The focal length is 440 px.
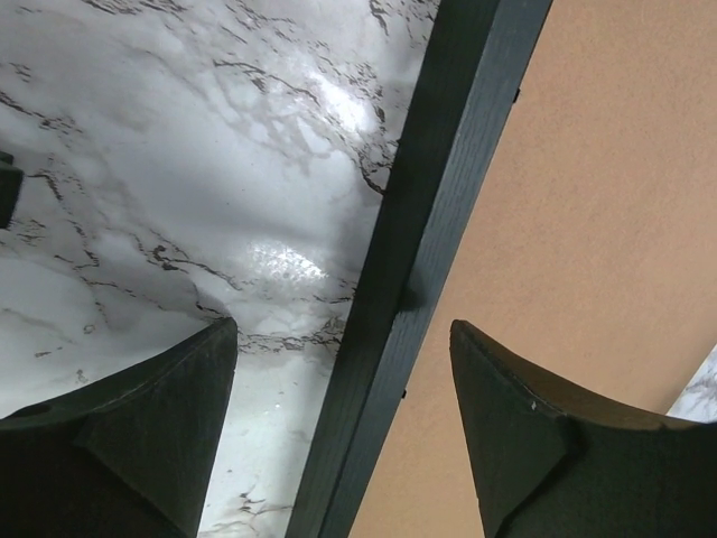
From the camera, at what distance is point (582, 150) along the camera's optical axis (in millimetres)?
182

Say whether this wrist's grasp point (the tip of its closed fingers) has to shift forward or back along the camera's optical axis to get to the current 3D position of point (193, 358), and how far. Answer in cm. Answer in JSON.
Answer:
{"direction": "back", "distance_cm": 3.9}

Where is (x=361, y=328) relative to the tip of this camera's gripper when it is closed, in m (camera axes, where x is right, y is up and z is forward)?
(0.006, -0.002, 0.017)

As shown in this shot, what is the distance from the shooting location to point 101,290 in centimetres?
12.5

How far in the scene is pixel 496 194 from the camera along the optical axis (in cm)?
17.1

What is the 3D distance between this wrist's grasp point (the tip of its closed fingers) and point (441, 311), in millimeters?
54

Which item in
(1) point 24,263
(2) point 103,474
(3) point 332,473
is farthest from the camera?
(3) point 332,473

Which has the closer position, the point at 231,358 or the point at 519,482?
the point at 519,482

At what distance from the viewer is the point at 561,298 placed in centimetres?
22.1

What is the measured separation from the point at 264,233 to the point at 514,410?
3.62 inches

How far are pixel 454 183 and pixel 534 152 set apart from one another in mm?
59

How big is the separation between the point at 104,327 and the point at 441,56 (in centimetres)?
13.0

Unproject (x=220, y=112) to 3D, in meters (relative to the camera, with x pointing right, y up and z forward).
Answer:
(-0.038, 0.044, 0.118)

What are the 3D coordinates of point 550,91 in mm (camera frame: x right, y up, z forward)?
(70, 68, 161)

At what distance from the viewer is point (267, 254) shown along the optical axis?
146 millimetres

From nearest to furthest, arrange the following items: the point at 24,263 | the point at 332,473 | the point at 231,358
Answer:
the point at 24,263 < the point at 231,358 < the point at 332,473

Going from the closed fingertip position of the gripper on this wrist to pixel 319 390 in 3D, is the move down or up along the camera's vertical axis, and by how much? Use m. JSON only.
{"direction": "down", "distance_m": 0.031}

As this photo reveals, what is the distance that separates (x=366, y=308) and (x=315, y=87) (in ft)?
0.255

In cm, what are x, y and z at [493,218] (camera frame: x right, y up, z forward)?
(5.3, 2.3, 17.6)

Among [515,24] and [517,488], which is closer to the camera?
[517,488]

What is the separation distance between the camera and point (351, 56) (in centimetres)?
12.7

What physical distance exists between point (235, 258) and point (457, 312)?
0.321 feet

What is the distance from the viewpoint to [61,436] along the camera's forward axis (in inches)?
2.44

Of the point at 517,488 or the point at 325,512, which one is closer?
the point at 517,488

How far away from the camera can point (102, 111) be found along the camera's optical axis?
0.105m

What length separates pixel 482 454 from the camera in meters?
0.108

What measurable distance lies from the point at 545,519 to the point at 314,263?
0.106 metres
